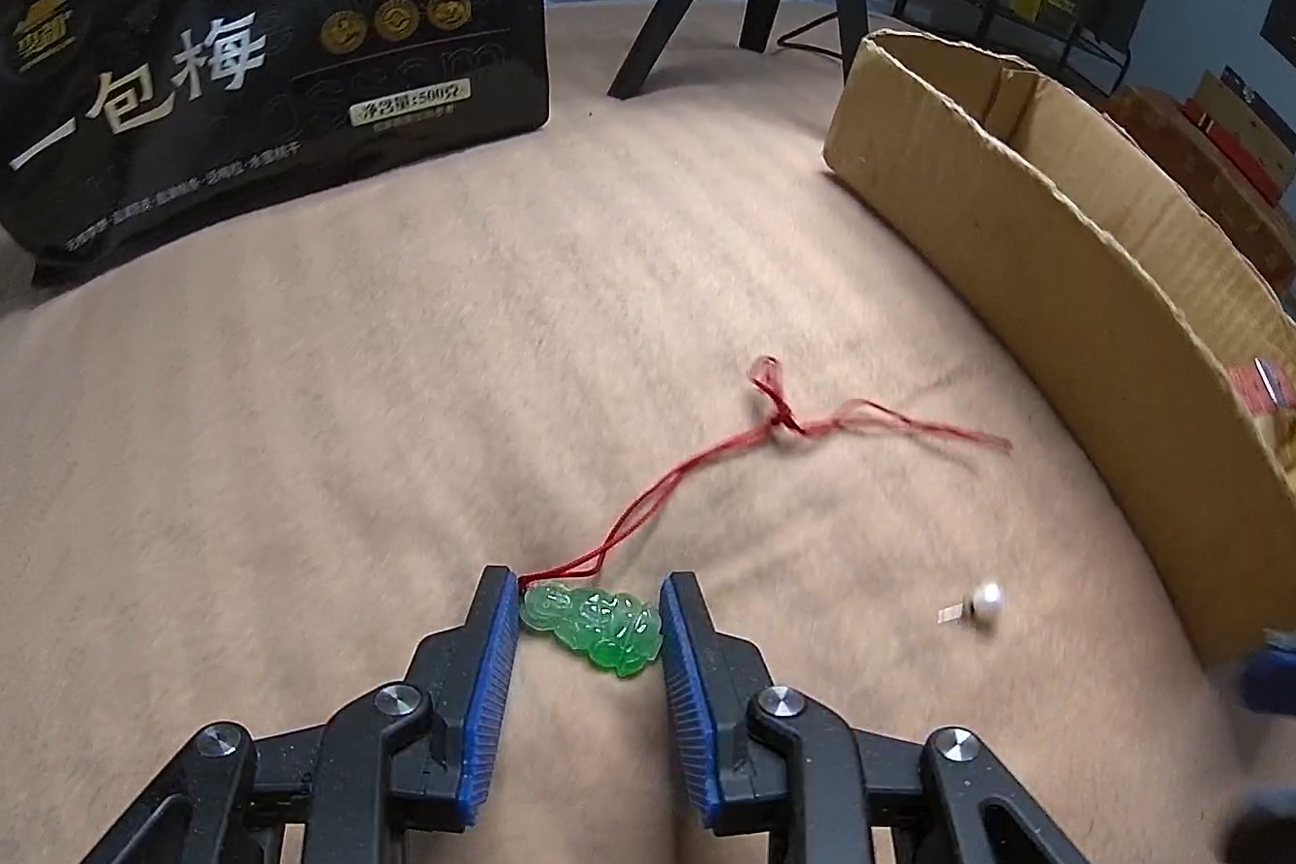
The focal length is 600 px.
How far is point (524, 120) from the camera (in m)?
0.221
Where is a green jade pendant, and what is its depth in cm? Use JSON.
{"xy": [616, 632], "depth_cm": 11.7}
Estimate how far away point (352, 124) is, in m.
0.191
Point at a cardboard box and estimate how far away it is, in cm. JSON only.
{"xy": [1078, 252], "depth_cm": 12.0}
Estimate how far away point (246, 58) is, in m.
0.157
